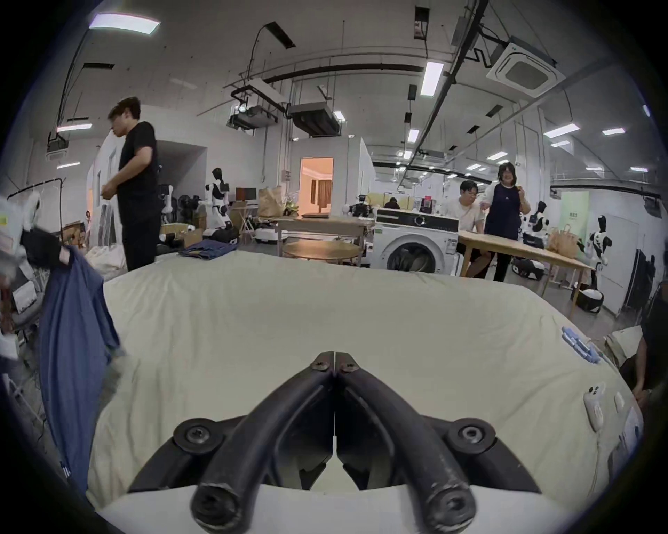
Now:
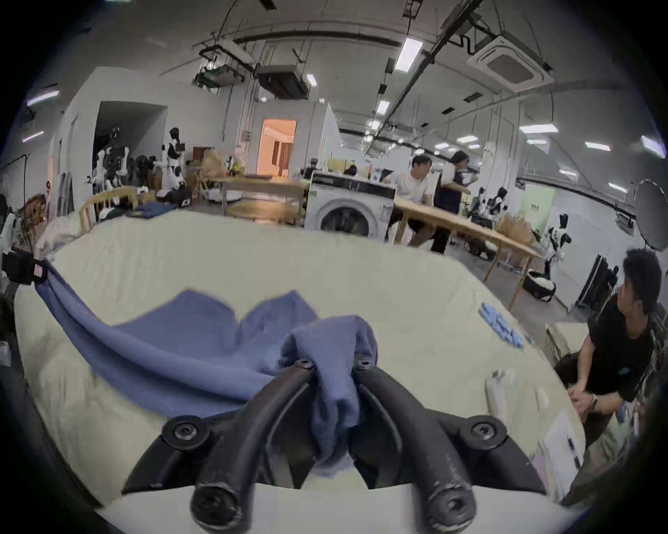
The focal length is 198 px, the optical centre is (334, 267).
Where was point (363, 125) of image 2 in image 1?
[394, 156]
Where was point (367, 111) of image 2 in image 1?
[397, 142]
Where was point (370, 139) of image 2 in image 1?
[402, 169]
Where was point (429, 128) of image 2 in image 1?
[458, 151]
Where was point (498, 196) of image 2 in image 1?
[538, 211]
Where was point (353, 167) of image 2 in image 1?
[393, 200]
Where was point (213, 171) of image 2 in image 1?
[268, 210]
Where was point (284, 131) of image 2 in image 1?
[319, 169]
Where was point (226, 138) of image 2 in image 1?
[266, 179]
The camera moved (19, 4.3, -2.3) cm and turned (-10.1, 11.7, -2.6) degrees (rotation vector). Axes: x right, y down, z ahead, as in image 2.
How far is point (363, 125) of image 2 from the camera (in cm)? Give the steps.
Match in image 1: (394, 156)
Lens distortion: too large to triangulate
Depth by eye: about 640.1 cm
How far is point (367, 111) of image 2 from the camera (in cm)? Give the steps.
Match in image 1: (397, 142)
Lens distortion: too large to triangulate
Depth by eye: about 602.4 cm
